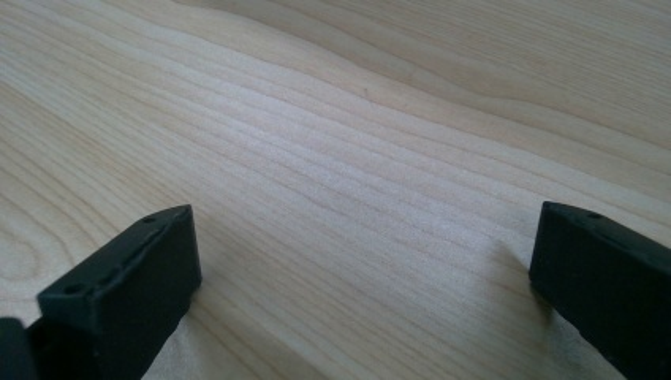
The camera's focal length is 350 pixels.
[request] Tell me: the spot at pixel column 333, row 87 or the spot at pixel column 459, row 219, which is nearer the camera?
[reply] The spot at pixel column 459, row 219.
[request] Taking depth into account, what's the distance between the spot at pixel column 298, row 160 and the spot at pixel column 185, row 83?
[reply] Around 5.5 cm.
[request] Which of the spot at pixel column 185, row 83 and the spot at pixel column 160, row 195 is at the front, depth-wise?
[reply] The spot at pixel column 160, row 195.
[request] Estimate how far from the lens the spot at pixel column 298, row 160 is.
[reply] Around 11.3 cm.
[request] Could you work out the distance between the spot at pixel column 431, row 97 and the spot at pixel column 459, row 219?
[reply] Around 4.8 cm.
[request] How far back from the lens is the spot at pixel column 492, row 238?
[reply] Around 10.1 cm.
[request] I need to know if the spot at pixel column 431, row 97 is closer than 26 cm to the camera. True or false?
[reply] True.
